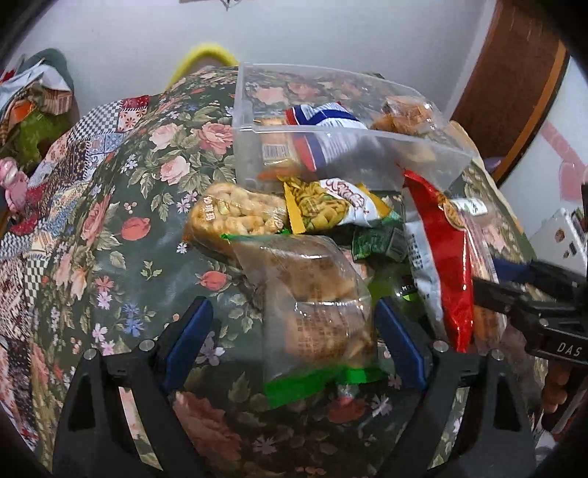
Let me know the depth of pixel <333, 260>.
105mm.

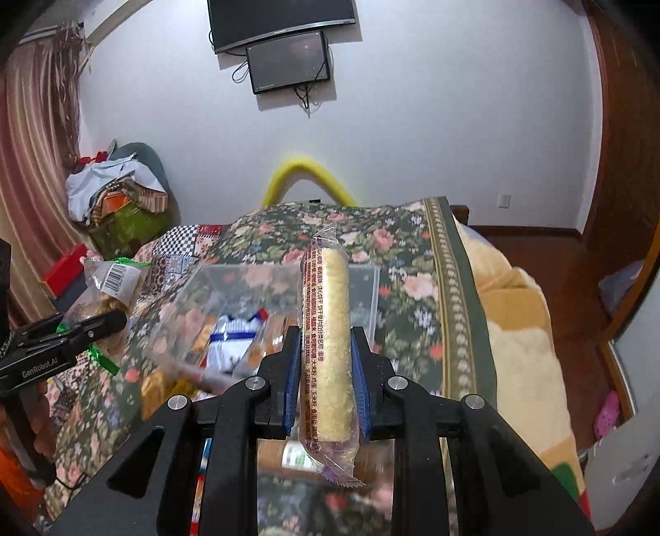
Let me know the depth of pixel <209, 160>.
1323mm.

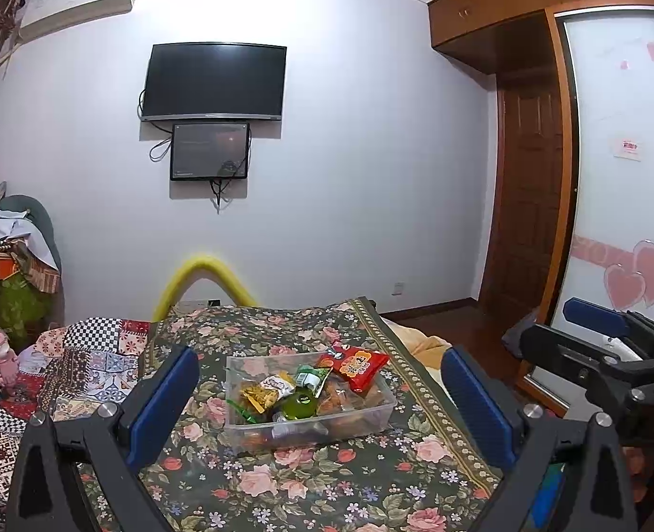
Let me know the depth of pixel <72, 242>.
1151mm.

